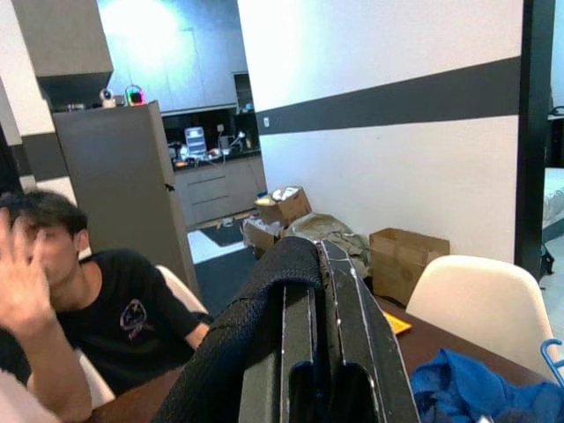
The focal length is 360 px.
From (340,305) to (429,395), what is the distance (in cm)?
57.1

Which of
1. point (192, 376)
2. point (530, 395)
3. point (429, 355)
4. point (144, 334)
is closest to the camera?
point (192, 376)

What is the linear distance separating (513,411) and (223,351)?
0.577m

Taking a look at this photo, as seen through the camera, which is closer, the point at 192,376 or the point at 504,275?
the point at 192,376

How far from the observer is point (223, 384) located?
67 mm

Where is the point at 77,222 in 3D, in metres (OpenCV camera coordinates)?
(-0.439, 0.028, 0.758)

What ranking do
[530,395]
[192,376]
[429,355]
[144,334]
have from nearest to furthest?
[192,376]
[530,395]
[429,355]
[144,334]

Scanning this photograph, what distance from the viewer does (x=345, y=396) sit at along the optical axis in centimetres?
6.5

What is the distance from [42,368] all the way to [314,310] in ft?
2.155

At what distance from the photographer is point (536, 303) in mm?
772

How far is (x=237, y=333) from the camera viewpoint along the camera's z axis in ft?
0.232

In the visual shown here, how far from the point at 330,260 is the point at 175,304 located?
36.48 inches

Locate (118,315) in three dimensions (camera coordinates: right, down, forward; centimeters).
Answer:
(-40.2, 25.7, 86.4)

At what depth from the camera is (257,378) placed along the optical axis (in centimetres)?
6.3

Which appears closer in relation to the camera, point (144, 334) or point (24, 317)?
point (24, 317)

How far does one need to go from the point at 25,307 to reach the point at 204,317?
2.030ft

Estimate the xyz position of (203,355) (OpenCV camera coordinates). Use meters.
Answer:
(-0.016, 0.029, 0.070)

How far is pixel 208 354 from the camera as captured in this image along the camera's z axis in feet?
0.227

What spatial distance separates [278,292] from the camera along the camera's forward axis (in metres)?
0.080

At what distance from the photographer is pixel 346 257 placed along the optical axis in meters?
0.092

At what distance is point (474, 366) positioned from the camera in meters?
0.549

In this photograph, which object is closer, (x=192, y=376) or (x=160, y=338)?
(x=192, y=376)

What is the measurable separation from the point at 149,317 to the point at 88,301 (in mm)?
149
